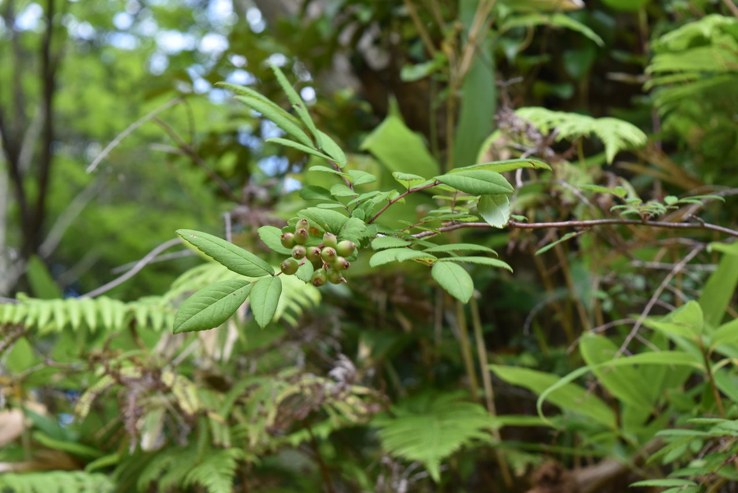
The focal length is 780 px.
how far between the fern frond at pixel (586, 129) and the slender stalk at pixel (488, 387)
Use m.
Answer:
0.248 m
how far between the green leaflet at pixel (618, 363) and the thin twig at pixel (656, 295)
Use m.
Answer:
0.062 m
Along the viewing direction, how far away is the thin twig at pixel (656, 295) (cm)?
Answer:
52.0 cm
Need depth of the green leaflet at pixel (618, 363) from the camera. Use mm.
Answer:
490 mm
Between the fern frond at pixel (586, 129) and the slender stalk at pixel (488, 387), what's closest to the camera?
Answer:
the fern frond
